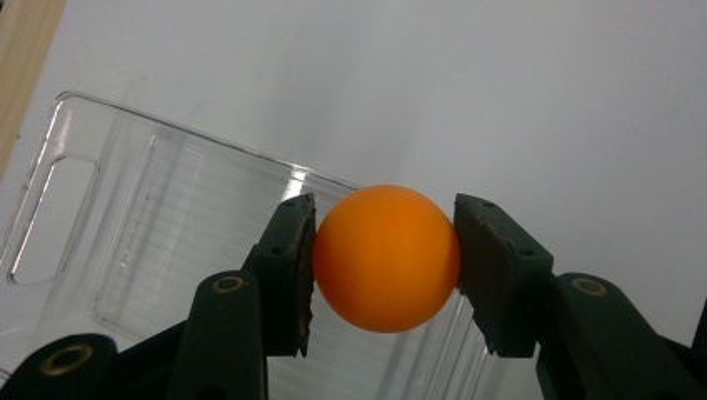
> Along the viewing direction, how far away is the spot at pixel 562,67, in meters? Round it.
Looks like 0.23 m.
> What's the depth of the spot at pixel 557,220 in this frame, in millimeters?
Close to 227 mm.
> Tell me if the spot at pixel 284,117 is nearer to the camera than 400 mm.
yes
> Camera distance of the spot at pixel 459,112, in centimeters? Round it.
I'd estimate 24 cm.
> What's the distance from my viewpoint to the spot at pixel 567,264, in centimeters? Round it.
About 22 cm from the camera.
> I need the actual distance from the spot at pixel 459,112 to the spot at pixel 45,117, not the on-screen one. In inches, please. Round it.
That's roughly 14 in.
